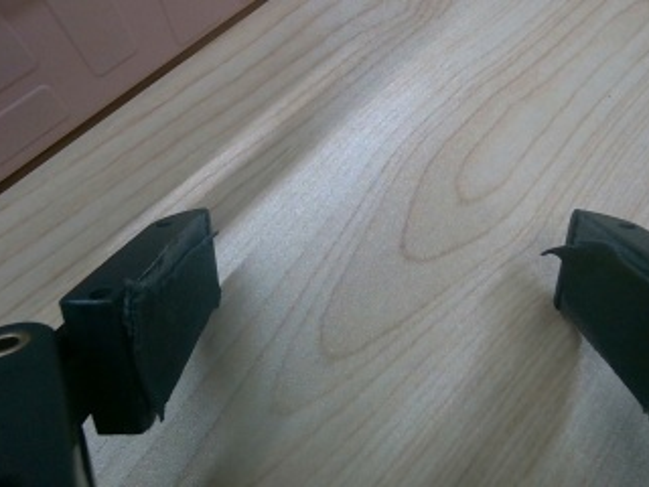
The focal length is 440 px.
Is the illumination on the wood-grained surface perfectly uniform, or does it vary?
The illumination varies, with a bright sheen in some areas and soft shadows in others.
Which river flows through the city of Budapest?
The Danube
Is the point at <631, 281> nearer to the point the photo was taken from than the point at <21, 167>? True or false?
True
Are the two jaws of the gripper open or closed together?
The two jaws of the gripper are open.
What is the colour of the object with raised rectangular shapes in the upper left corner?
Dusty pink
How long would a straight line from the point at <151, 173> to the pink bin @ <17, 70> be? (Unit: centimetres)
3.5 centimetres
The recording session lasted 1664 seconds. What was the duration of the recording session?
The recording session lasted 1664 seconds.
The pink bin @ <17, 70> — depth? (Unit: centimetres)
10.4 centimetres
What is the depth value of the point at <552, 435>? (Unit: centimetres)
8.9 centimetres
